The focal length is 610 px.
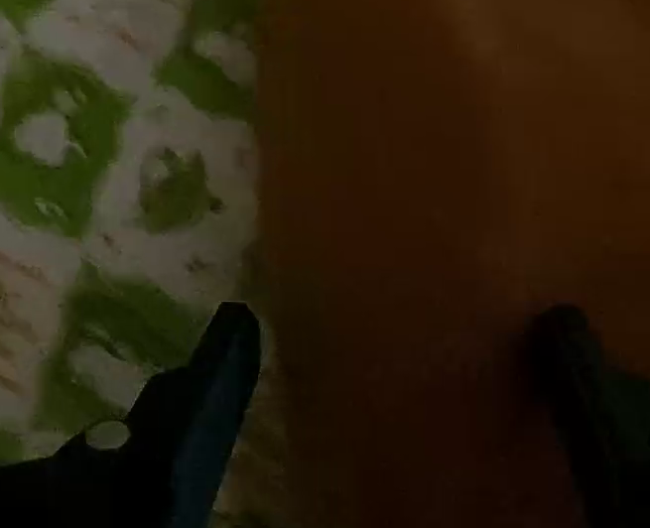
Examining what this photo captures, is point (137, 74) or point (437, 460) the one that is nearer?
point (437, 460)

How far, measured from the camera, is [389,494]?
13.5 cm

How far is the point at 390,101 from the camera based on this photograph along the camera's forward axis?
14.0 cm

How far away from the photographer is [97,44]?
0.16 metres

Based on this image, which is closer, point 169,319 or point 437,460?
point 437,460

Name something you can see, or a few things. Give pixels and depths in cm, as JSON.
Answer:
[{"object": "folded rust-orange fleece garment", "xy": [563, 137], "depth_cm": 13.4}]

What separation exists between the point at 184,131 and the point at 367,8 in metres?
0.06

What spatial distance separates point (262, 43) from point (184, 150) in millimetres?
38

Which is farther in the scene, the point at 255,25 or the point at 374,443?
the point at 255,25

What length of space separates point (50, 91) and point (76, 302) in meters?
0.06

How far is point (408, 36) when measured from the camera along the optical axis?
14.1cm

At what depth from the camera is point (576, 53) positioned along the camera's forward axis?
141 millimetres

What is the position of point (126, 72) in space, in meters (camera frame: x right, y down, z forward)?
(-0.056, -0.050, 0.157)

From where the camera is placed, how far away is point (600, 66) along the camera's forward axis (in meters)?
0.14

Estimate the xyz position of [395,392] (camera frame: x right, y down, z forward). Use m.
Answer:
(0.015, 0.029, 0.135)

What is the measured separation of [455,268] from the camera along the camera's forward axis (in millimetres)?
131

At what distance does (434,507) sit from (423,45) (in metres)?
0.11

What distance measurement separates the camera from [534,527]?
0.393 ft
